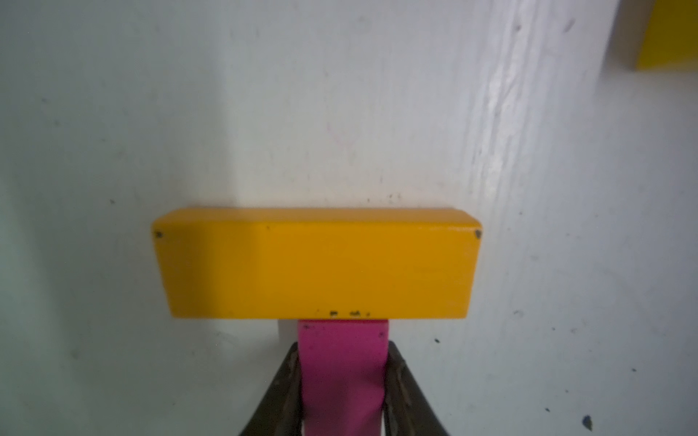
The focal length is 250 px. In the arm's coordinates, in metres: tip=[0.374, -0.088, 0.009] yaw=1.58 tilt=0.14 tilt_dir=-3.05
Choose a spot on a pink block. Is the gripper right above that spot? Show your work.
Pink block: at (341, 380)
Spot straight below the gripper: (345, 353)
Gap right in the image ~ -0.001 m
Gap up in the image ~ 0.003 m
Image right, in the arm's axes = (cos(yaw), sin(yaw)) = (cos(1.58), sin(1.58)) = (-0.009, 1.000)
Image up, in the arm's axes = (-sin(yaw), cos(yaw)) = (-1.000, -0.009)
Move = gap right * image right + gap up * image up = -0.001 * (-0.009, 1.000) + 0.003 * (-1.000, -0.009) = (-0.003, -0.001) m
Target = tip + move = (0.374, -0.088) + (-0.003, -0.001) = (0.371, -0.089) m
Length of the move = sqrt((-0.003)**2 + (-0.001)**2) = 0.003 m
Lined up (within 0.02 m)? 0.003 < 0.02, so yes
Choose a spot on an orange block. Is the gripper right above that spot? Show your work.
Orange block: at (317, 264)
Spot straight below the gripper: (345, 353)
Gap right in the image ~ -0.007 m
Gap up in the image ~ 0.043 m
Image right, in the arm's axes = (cos(yaw), sin(yaw)) = (cos(1.58), sin(1.58)) = (-0.009, 1.000)
Image up, in the arm's axes = (-sin(yaw), cos(yaw)) = (-1.000, -0.009)
Move = gap right * image right + gap up * image up = -0.007 * (-0.009, 1.000) + 0.043 * (-1.000, -0.009) = (-0.043, -0.007) m
Target = tip + move = (0.374, -0.088) + (-0.043, -0.007) = (0.331, -0.095) m
Length of the move = sqrt((-0.043)**2 + (-0.007)**2) = 0.044 m
Lined up (within 0.02 m)? 0.044 >= 0.02, so no
